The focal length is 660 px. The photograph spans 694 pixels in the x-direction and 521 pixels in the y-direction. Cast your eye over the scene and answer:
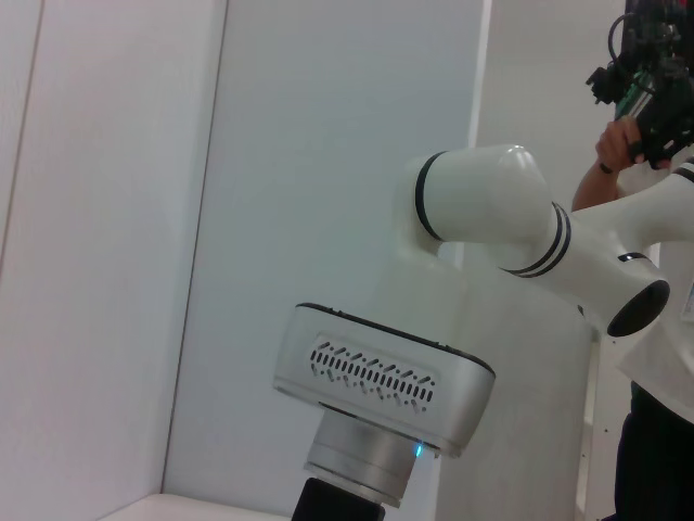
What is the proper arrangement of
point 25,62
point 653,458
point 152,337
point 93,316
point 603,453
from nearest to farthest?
point 25,62
point 93,316
point 152,337
point 653,458
point 603,453

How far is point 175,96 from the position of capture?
2.947ft

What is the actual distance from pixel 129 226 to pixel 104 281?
8.1cm

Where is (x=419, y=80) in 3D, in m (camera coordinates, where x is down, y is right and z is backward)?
(-0.265, 0.115, -0.962)

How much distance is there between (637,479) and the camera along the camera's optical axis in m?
1.079

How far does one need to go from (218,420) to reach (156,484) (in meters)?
0.118

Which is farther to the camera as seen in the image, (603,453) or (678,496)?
(603,453)

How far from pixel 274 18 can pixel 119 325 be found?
521 millimetres

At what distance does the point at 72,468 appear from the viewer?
0.737 metres

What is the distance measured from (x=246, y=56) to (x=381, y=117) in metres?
0.232

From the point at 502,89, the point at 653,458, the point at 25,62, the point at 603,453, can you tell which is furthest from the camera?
the point at 502,89

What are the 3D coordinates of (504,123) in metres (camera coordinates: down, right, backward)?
(-0.439, 0.516, -2.076)

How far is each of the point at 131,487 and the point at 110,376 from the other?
0.561ft

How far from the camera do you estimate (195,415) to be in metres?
0.953

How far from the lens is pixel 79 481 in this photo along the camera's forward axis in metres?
0.752

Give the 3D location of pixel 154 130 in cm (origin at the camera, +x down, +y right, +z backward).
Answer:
(-17.1, -23.8, -85.5)

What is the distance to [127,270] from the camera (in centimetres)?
81.5

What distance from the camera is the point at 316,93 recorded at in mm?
987

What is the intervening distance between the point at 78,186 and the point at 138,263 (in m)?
0.153

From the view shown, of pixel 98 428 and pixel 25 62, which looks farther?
pixel 98 428

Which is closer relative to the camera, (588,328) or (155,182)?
(155,182)

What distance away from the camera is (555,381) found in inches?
71.95

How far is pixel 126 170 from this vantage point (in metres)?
0.800
